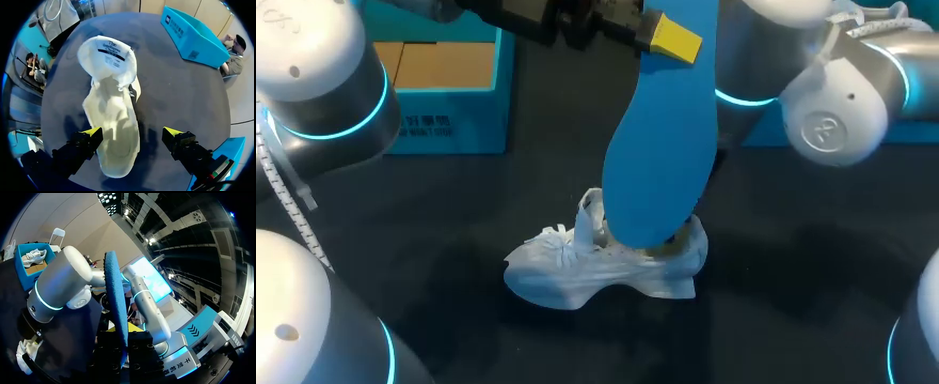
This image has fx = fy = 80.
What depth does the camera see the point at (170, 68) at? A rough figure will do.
Around 0.26 m.
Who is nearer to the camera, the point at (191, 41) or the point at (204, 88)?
The point at (191, 41), it seems.
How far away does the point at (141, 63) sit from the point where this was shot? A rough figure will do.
The depth is 0.26 m.
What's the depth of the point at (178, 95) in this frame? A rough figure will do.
The depth is 0.23 m.
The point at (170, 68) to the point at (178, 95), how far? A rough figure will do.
Estimated: 0.10 m.
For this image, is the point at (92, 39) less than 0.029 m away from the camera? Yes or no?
no
